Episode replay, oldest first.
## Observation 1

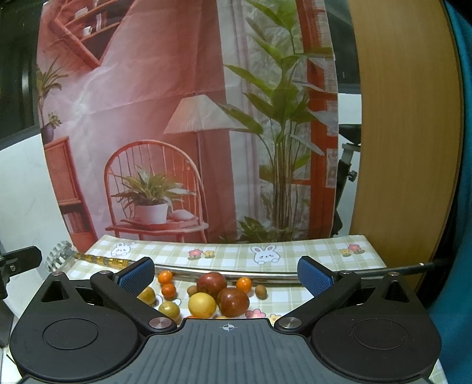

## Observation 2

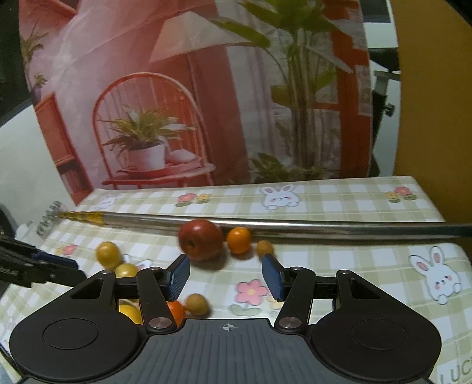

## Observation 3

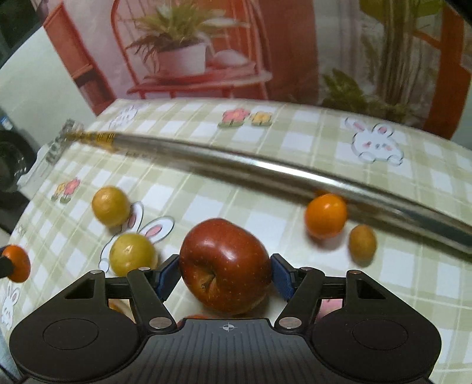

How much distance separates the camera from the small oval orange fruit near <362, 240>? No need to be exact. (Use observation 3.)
150 mm
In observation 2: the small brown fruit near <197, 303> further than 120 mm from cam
yes
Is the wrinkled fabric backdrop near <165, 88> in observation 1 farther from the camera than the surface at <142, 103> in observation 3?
yes
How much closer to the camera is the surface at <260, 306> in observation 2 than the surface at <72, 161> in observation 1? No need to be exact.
527 mm
